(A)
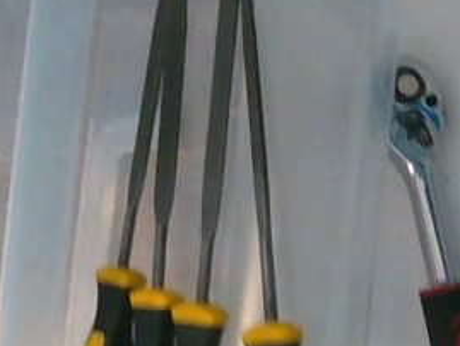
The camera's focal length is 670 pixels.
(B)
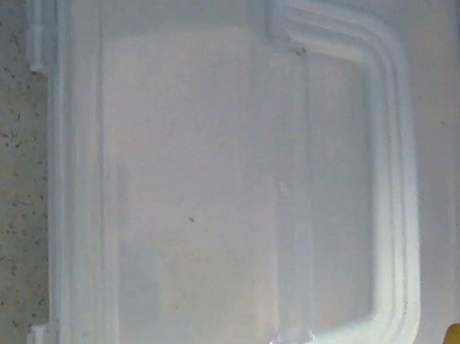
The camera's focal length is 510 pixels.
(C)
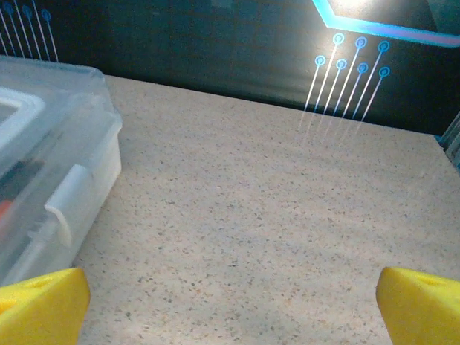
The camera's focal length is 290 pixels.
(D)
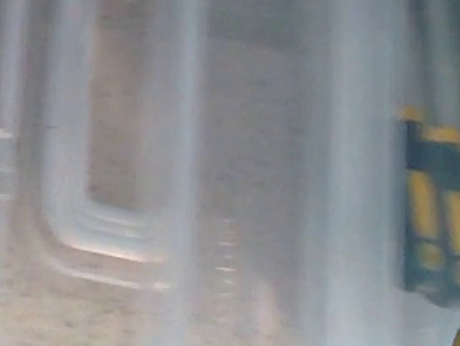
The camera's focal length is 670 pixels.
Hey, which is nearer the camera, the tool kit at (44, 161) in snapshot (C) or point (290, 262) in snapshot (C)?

Between point (290, 262) in snapshot (C) and the tool kit at (44, 161) in snapshot (C), the nearer to the camera turns out to be the tool kit at (44, 161) in snapshot (C).

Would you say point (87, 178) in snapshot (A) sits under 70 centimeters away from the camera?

yep

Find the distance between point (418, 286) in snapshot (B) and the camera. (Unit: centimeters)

Measured from the camera, point (418, 286) in snapshot (B) is 31.5 centimeters away.

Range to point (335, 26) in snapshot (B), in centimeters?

Point (335, 26) in snapshot (B) is at a depth of 30.7 centimeters.

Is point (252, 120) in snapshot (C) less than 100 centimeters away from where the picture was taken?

yep

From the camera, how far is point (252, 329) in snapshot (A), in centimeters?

Point (252, 329) in snapshot (A) is at a depth of 18.4 centimeters.

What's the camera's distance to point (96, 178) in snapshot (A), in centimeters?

Along the camera's viewing axis, point (96, 178) in snapshot (A) is 35.4 centimeters out.

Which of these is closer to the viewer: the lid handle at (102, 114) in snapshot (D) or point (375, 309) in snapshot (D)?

In the comparison between the lid handle at (102, 114) in snapshot (D) and point (375, 309) in snapshot (D), the closer to the camera is point (375, 309) in snapshot (D).

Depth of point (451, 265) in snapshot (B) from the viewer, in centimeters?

By my estimate, point (451, 265) in snapshot (B) is 32.2 centimeters from the camera.

